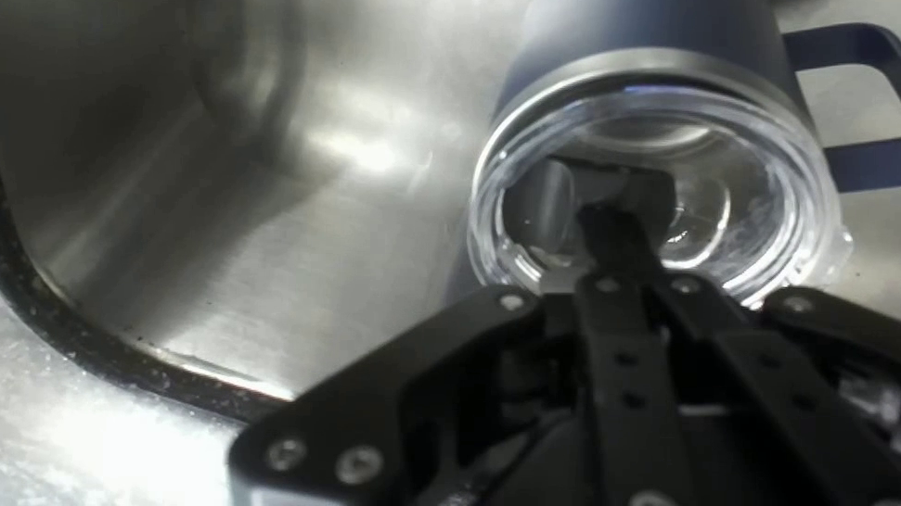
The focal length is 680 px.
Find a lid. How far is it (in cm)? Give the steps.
Pixel: (663, 150)
Edges: (476, 179), (838, 202)
Span in pixels = √((838 − 476)² + (202 − 179)²) = 363 px
True span ≈ 8.7 cm
Depth = focal length × true span ÷ span in pixels = 680 × 8.7 ÷ 363 = 16.3 cm
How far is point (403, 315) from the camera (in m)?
0.251
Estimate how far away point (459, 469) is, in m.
0.109
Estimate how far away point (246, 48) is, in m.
0.257
